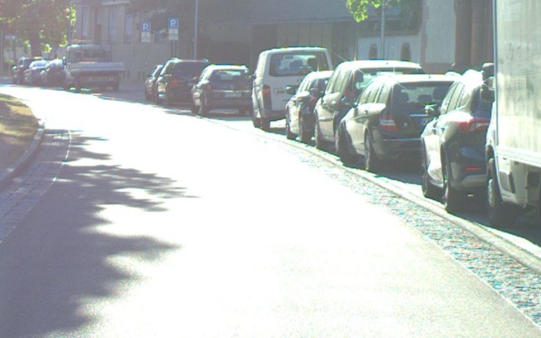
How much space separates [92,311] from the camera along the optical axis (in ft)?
45.1

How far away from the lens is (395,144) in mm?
32296

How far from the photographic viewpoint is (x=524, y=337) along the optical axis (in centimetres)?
1289

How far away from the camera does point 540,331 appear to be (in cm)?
1324

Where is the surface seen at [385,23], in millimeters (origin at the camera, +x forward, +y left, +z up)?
(75173, -3923, 4943)

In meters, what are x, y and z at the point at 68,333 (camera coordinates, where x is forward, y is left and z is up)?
(12.67, 1.16, -0.94)

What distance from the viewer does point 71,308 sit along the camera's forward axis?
13.8 meters

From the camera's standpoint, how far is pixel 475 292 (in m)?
15.4

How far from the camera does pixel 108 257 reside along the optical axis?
1725 cm

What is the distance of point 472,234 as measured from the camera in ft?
68.3

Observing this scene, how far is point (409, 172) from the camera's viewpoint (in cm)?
3165

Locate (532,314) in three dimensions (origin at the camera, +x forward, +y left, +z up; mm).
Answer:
(14108, -1671, -922)
